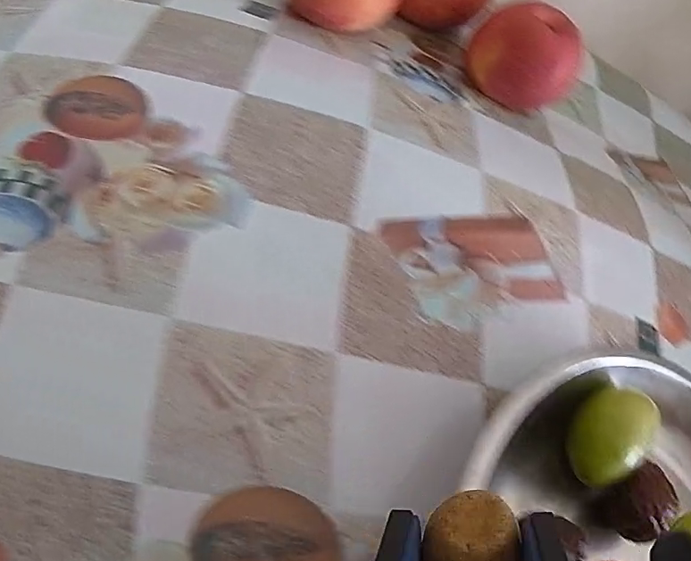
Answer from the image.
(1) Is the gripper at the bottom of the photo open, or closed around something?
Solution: Closed around a round brown object
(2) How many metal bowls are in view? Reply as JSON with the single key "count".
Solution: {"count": 1}
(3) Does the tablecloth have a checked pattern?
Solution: Yes, it has a pattern of pale and brownish squares.
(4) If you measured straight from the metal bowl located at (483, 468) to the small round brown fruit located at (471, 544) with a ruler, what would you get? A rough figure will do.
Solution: 0.06 metres
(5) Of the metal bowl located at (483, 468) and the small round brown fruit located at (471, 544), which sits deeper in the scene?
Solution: the metal bowl
